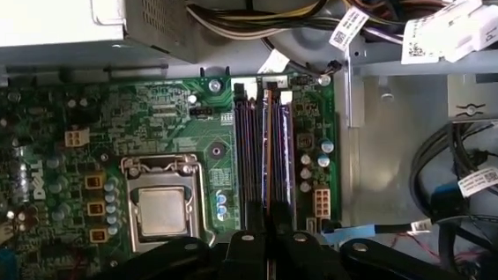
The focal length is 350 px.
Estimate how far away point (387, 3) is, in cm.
21.3
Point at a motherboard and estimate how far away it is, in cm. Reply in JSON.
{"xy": [94, 173], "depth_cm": 22.7}
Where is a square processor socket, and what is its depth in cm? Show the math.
Position in the image: (163, 217)
Opposite edges: (161, 188), (164, 235)
Span in the image = √((164 − 161)² + (235 − 188)²) = 47 px
Real span ≈ 3.3 cm
Depth = focal length × real span ÷ span in the image = 350 × 3.3 ÷ 47 = 24.6 cm
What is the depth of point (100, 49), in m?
0.106
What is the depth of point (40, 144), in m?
0.231
